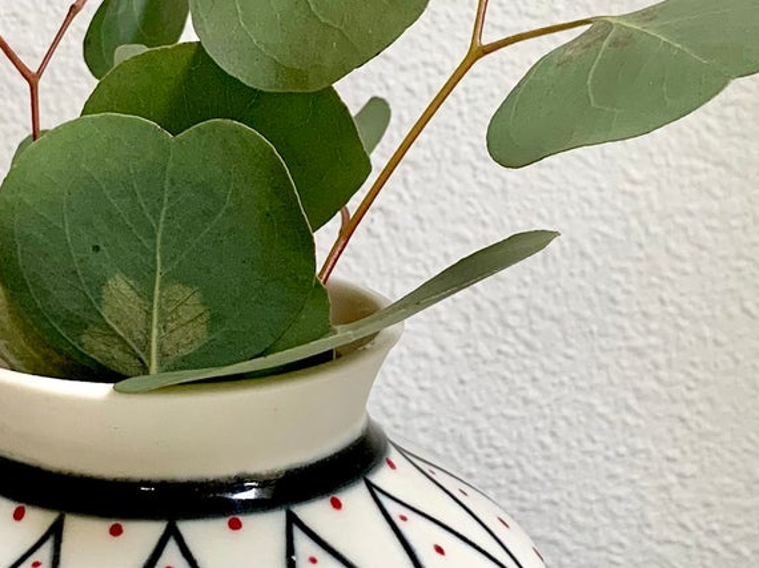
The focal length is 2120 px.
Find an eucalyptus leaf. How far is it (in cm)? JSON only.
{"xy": [364, 321], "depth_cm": 38.7}
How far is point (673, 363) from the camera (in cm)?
58.1
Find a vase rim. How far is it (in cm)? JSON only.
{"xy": [169, 418], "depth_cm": 38.3}
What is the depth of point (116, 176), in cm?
36.4
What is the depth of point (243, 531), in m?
0.391
